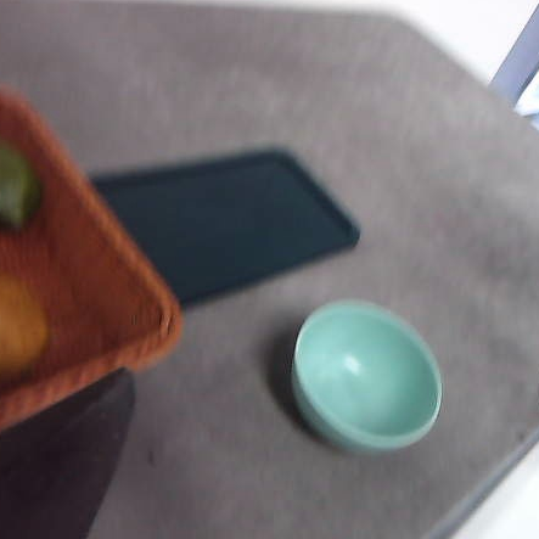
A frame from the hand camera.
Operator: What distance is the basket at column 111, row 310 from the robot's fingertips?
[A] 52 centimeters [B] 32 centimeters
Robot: B
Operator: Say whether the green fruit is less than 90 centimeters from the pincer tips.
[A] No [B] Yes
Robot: B
